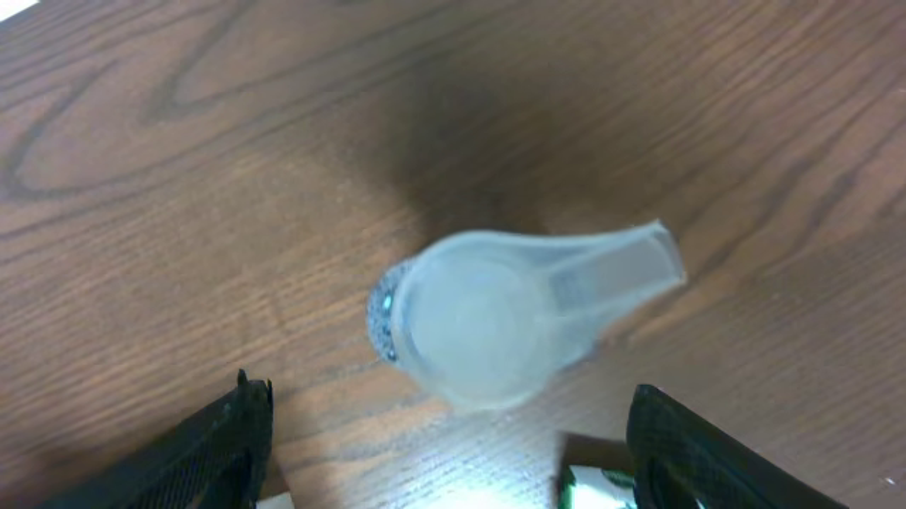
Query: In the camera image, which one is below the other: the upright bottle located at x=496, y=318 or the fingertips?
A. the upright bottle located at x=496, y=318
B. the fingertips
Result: B. the fingertips
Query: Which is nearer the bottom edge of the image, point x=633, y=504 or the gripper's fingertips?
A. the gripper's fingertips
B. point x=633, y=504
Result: B. point x=633, y=504
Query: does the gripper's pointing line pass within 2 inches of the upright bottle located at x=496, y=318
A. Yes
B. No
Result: A. Yes
